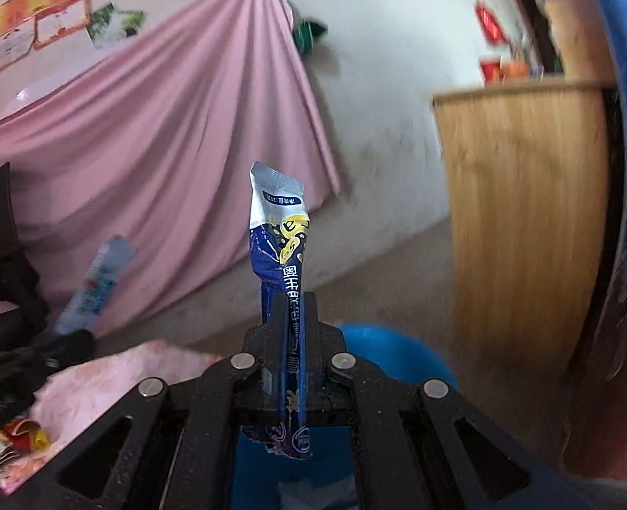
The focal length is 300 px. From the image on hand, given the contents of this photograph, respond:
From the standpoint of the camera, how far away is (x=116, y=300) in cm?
93.6

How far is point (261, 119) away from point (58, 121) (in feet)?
2.61

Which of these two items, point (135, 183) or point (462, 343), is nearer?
point (462, 343)

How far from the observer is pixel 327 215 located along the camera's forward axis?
1.34 m

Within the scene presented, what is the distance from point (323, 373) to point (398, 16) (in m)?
1.90

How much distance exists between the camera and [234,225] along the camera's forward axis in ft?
3.56

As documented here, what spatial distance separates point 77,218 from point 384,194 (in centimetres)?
139.1

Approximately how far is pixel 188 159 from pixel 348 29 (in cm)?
101.7

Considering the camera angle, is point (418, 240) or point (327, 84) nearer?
point (327, 84)

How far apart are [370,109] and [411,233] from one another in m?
0.72

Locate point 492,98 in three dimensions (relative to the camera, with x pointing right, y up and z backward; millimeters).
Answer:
(361, 295, -444)

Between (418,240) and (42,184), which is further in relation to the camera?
(418,240)

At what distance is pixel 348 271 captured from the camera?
146.2cm

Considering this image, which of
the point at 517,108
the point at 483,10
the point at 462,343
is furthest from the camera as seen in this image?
the point at 483,10

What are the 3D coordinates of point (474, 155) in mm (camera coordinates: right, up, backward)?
(353, 207, -546)

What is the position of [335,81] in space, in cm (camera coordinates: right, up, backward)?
(11.3, 79.3, -119.2)

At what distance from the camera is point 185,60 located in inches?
33.53

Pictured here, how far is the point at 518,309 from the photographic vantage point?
0.58 metres

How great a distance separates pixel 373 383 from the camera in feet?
0.24

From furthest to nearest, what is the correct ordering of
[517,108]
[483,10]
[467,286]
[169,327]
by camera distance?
[483,10] → [169,327] → [467,286] → [517,108]

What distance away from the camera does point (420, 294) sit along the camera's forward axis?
114.5cm

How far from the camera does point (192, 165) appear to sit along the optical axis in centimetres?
97.8

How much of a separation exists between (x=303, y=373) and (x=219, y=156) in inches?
41.07
